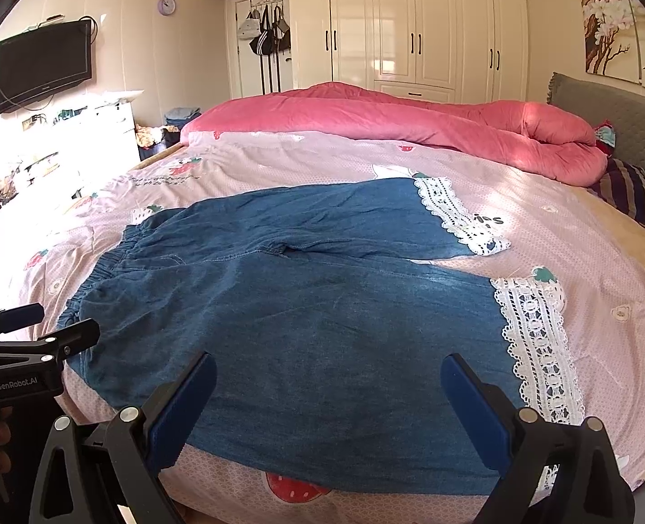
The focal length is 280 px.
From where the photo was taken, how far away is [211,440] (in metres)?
0.139

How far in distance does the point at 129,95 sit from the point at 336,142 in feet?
4.960

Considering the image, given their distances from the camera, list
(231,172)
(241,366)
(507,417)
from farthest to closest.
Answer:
(231,172) → (241,366) → (507,417)

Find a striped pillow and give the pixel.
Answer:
(635, 198)

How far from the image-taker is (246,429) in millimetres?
146

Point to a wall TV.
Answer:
[41,66]

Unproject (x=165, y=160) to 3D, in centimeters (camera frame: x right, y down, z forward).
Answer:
(-49.4, -32.6, 73.3)

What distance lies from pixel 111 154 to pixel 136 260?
1539 millimetres

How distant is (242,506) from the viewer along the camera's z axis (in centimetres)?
12.8

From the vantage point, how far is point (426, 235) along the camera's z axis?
328 mm

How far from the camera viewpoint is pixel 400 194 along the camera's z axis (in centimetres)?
40.9

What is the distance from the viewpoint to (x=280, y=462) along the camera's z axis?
13.1cm

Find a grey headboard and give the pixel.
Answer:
[626, 112]

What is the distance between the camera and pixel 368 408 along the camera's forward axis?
6.12 inches

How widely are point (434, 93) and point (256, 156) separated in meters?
2.414

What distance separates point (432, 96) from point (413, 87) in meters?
0.198

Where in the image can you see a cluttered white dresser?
(105,130)

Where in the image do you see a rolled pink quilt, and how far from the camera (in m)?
[400, 121], 0.677 m

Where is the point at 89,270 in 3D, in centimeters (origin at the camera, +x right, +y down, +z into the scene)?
(-32.9, 0.6, 29.0)

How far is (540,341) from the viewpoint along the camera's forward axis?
17.5 cm

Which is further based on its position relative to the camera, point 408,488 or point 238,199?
point 238,199

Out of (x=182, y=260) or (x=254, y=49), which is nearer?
(x=182, y=260)
